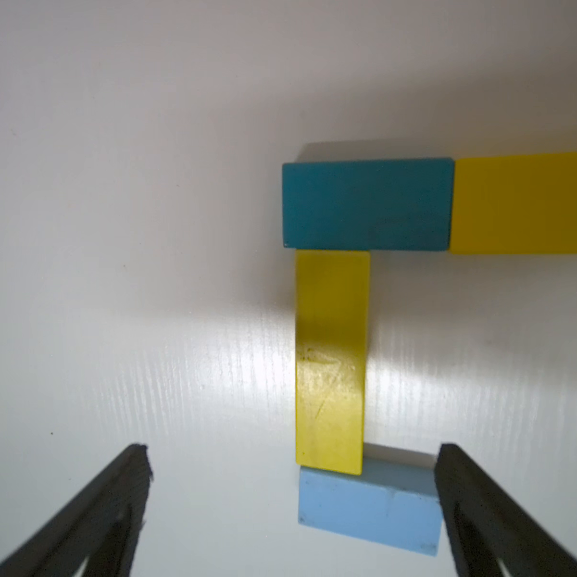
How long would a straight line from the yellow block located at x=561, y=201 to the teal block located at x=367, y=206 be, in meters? 0.061
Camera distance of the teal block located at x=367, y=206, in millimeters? 118
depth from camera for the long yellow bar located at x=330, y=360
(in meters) 0.132
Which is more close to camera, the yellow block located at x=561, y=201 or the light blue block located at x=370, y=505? yellow block
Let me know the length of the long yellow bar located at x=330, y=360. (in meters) 0.089
